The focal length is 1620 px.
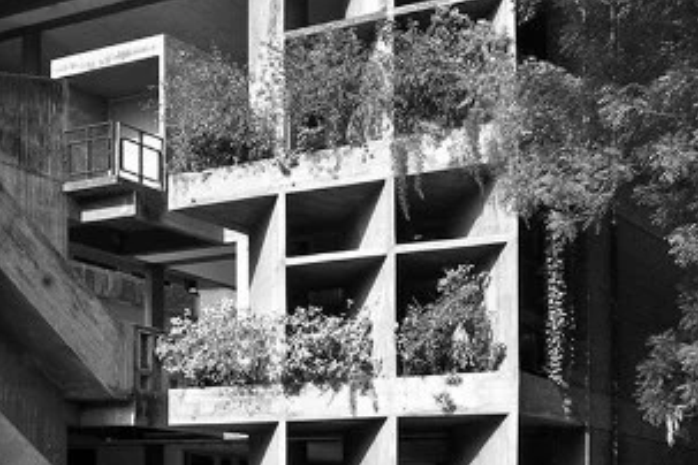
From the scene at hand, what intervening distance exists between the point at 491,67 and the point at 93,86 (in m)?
10.8

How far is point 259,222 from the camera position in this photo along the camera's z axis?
79.0 ft

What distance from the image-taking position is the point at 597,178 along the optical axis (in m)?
19.4

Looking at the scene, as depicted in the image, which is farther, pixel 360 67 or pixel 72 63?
pixel 72 63

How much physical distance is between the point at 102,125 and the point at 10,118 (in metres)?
4.18

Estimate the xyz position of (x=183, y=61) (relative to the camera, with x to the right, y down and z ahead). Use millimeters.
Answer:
(-2524, -2621, 24598)

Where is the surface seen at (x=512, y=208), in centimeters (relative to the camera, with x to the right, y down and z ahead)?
(202, -30, 2050)

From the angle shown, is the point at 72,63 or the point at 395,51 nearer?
the point at 395,51

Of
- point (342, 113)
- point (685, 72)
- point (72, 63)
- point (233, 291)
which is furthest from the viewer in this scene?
point (233, 291)

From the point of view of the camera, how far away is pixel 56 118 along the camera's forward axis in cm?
2553

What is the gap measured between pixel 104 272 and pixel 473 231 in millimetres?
8042

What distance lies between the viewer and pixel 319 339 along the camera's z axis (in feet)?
73.2

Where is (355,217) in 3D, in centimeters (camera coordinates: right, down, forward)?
(9, -22, 2383)

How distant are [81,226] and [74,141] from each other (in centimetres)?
195

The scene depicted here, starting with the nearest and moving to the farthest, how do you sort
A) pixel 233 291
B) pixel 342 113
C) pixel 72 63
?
1. pixel 342 113
2. pixel 72 63
3. pixel 233 291

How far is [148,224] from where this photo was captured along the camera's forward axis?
2732 cm

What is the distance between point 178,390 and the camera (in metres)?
23.3

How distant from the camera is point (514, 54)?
2131 cm

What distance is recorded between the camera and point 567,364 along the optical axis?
75.3ft

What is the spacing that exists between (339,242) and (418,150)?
3.37m

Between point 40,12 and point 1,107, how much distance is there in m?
6.48

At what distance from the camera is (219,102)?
23.7 meters
